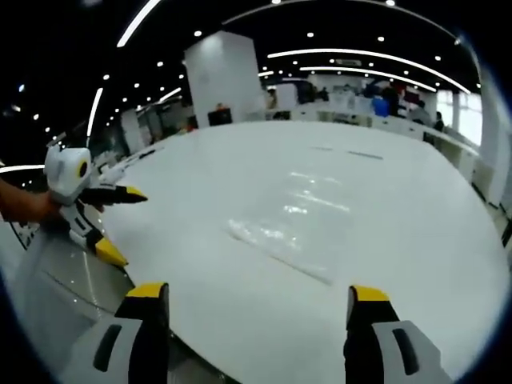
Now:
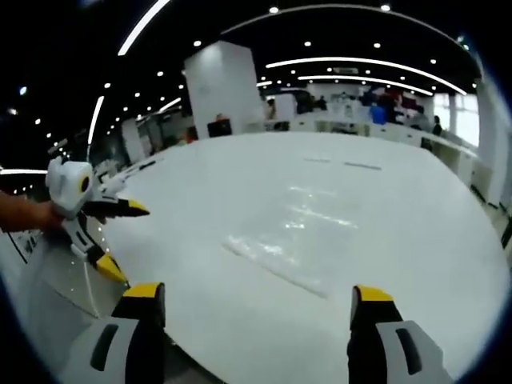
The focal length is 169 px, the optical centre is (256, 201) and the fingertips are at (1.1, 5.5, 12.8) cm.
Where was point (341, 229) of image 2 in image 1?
[342, 216]
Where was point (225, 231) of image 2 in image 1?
[225, 216]
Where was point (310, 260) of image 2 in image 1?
[312, 245]
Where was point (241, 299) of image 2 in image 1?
[241, 286]
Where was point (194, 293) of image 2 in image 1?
[193, 280]
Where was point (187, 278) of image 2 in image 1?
[187, 265]
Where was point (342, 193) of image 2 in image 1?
[344, 181]
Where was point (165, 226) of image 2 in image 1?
[165, 212]
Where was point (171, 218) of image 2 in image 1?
[171, 204]
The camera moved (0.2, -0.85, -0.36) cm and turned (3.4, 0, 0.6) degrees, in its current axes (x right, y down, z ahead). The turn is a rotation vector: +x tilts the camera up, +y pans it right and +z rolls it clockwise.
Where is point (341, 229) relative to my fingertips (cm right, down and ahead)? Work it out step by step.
Match in image 1: (342, 216)
Lens distortion: small
Without the rotation = (342, 216) rotated by (-3.4, 0, -0.6) degrees = (343, 225)
Disparity in y = 225 - 229 = -4 px, too small to triangulate
Estimated depth ≈ 22.6 cm
Right of the camera ≈ 12.5 cm
Down from the camera ≈ 4.2 cm
From the fingertips = (right, down, depth) - fingertips = (12.5, 4.2, 22.6) - (1.1, 5.5, 12.8) = (11.4, -1.3, 9.8) cm
Is that point where the fingertips would close? no
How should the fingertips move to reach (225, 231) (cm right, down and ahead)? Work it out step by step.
Match in image 1: (225, 216)
Lens distortion: small
Without the rotation = (225, 216) rotated by (-3.4, 0, -0.6) degrees = (225, 227)
Disparity in y = 227 - 231 = -4 px, too small to triangulate
Estimated depth ≈ 26.4 cm
Right of the camera ≈ -5.1 cm
Down from the camera ≈ 4.9 cm
From the fingertips = (right, down, depth) - fingertips = (-5.1, 4.9, 26.4) - (1.1, 5.5, 12.8) = (-6.2, -0.6, 13.6) cm
Is that point where the fingertips would close? no
